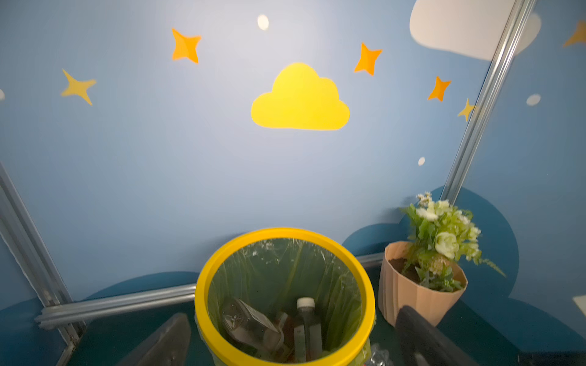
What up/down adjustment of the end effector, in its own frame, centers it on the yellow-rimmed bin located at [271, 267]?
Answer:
down 22.4 centimeters
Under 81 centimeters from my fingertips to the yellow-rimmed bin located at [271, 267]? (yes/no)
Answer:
yes
